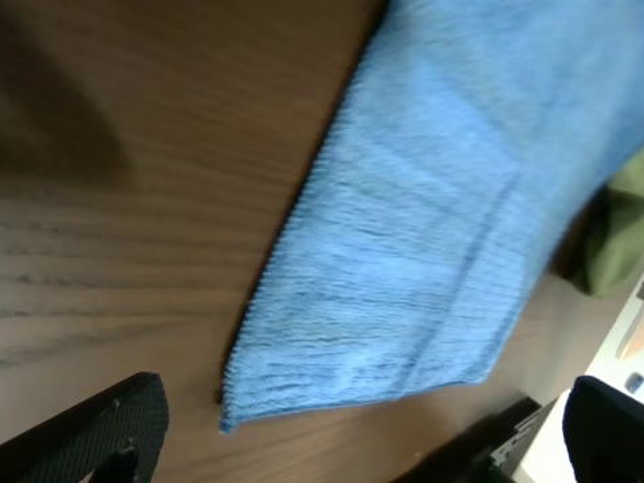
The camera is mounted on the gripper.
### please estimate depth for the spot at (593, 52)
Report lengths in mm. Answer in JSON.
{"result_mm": 252}

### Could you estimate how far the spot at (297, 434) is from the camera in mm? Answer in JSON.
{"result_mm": 247}

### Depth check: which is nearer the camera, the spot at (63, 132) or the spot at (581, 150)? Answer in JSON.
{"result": "spot at (63, 132)"}

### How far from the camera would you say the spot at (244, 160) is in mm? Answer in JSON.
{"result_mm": 146}

